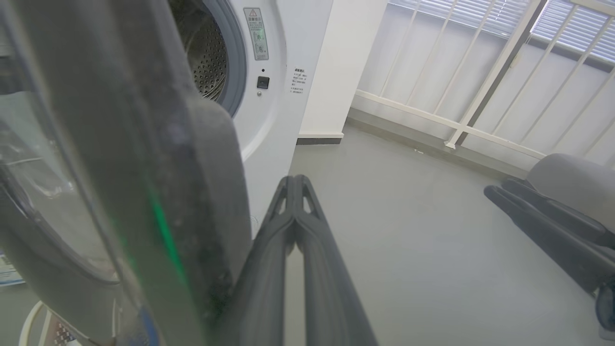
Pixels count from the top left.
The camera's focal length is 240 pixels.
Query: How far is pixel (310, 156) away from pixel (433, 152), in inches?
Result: 40.2 inches.
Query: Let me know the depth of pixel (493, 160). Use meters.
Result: 1.721 meters.
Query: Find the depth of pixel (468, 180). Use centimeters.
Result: 146.6 centimeters.
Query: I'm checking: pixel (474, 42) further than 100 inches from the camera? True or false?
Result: False.
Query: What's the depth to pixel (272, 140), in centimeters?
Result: 51.0 centimeters.
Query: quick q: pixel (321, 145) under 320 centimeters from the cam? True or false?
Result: True.
